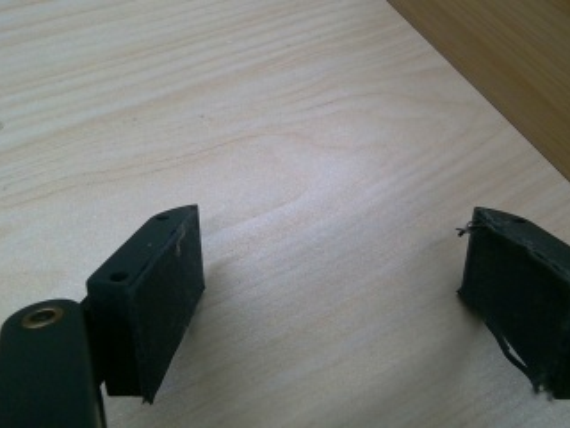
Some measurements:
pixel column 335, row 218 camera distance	11.2 centimeters
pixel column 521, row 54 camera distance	11.3 centimeters
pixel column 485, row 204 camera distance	11.2 centimeters
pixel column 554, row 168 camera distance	11.7 centimeters
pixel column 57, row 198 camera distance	11.9 centimeters
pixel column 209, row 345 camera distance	9.6 centimeters
